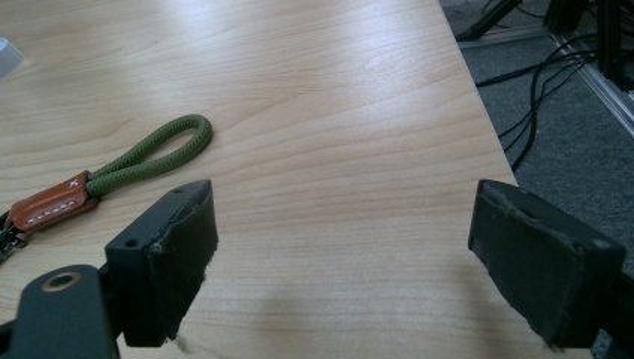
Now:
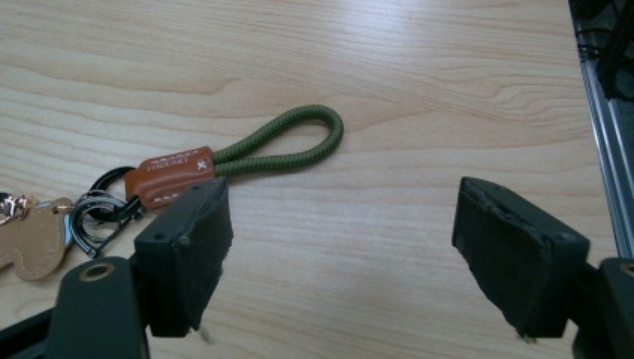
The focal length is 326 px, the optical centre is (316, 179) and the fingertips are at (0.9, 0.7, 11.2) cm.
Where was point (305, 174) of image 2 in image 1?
[176, 174]
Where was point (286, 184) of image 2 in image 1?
[158, 187]
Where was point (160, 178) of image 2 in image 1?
[36, 202]
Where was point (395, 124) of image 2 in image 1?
[264, 114]
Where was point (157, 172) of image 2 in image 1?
[35, 198]
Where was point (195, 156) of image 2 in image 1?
[73, 178]
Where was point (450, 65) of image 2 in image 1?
[318, 57]
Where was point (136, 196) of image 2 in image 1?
[12, 223]
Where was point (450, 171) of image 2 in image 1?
[319, 134]
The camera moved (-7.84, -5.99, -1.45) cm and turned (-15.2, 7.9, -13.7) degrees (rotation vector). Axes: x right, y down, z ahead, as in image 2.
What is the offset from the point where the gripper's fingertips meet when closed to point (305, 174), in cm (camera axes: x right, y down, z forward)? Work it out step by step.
In image 1: (176, 174)
Lens distortion: small
Corrected for the turn = (176, 174) rotated by (15.2, -7.9, 13.7) degrees = (126, 38)
Disparity in x = 126 − 305 = -179 px
Pixels from centre = 126 − 316 = -190 px
Depth = (focal length × move right − pixels from centre × move ahead) / disparity = (326 × (-7.84) − (-190) × (-1.45)) / (-179) = (-2555.84 − 275.5) / (-179) = -2831.34 / (-179) = 15.8 cm
Right of the camera = (x − centre x) × depth / focal length = (305 − 316) × 15.8 / 326 = -0.5 cm
Down from the camera = (y − centre y) × depth / focal length = (174 − 179) × 15.8 / 326 = -0.2 cm
From the fingertips = (right, down, depth) − fingertips = (-0.5, -0.2, 15.8) − (0.9, 0.7, 11.2) = (-1.4, -0.9, 4.6) cm
Between the fingers? no
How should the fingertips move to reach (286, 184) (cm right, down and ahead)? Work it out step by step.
In image 1: (158, 187)
Lens distortion: small
Corrected for the turn = (158, 187) rotated by (15.2, -7.9, 13.7) degrees = (103, 47)
Disparity in x = 103 − 286 = -183 px
Pixels from centre = 103 − 316 = -213 px
Depth = (focal length × move right − pixels from centre × move ahead) / disparity = (326 × (-7.84) − (-213) × (-1.45)) / (-183) = (-2555.84 − 308.85) / (-183) = -2864.69 / (-183) = 15.7 cm
Right of the camera = (x − centre x) × depth / focal length = (286 − 316) × 15.7 / 326 = -1.4 cm
Down from the camera = (y − centre y) × depth / focal length = (184 − 179) × 15.7 / 326 = 0.2 cm
From the fingertips = (right, down, depth) − fingertips = (-1.4, 0.2, 15.7) − (0.9, 0.7, 11.2) = (-2.3, -0.5, 4.5) cm
Between the fingers? no
